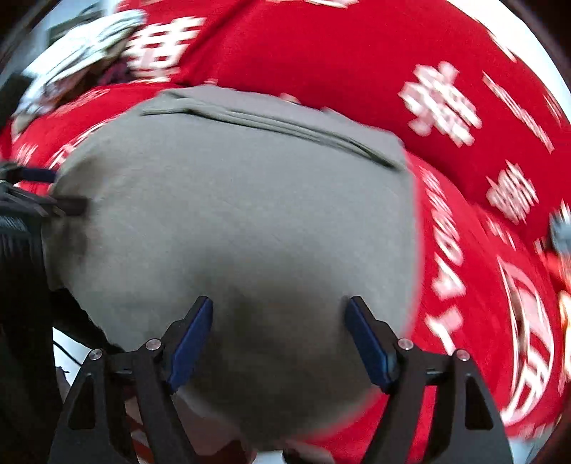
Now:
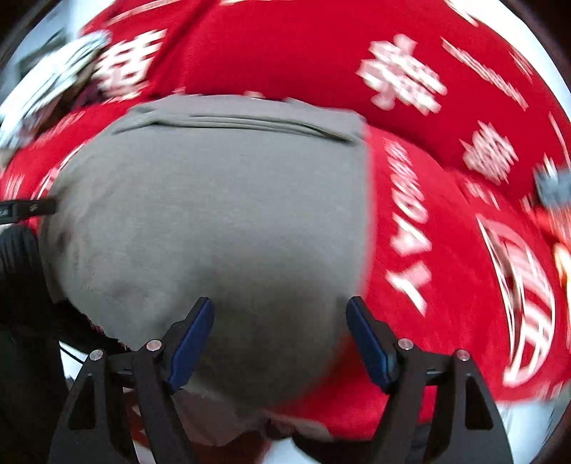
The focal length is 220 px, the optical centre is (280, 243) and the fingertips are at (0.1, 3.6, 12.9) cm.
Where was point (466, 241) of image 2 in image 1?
[490, 284]
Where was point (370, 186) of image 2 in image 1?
[417, 222]
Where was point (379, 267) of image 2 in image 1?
[421, 311]
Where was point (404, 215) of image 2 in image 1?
[445, 257]
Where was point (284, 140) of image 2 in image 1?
[327, 154]
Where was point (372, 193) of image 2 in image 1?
[419, 231]
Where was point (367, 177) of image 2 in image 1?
[414, 212]
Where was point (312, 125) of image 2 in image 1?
[360, 143]
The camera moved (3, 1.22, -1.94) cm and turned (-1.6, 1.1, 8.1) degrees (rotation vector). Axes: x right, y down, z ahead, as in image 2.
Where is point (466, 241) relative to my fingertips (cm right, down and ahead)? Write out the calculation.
Same point in image 1: (490, 284)
Lens distortion: too large to triangulate
Depth ≈ 18.2 cm
Right of the camera ≈ 21.1 cm
Down from the camera ≈ -0.2 cm
Offset = (right, down, depth) − fingertips = (21.1, -0.2, 18.2) − (0.1, 3.6, 12.9) = (21.0, -3.8, 5.3) cm
If I closed now, would that point be between the fingertips? no
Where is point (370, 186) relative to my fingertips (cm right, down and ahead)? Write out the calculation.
Same point in image 1: (417, 222)
Lens distortion: too large to triangulate
Depth ≈ 20.0 cm
Right of the camera ≈ 8.9 cm
Down from the camera ≈ -5.6 cm
Offset = (right, down, depth) − fingertips = (8.9, -5.6, 20.0) − (0.1, 3.6, 12.9) = (8.8, -9.2, 7.1) cm
If I closed now, would that point be between the fingertips? no
